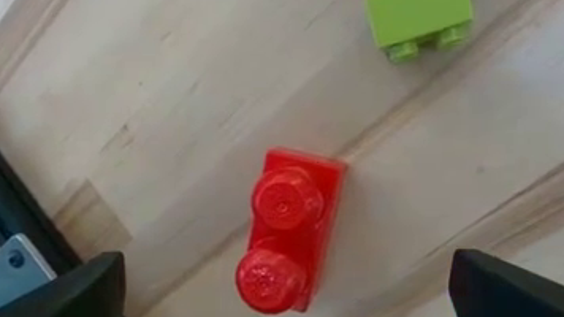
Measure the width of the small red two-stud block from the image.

3.2 centimeters

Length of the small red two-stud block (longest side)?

6.4 centimeters

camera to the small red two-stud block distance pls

20.0 centimeters

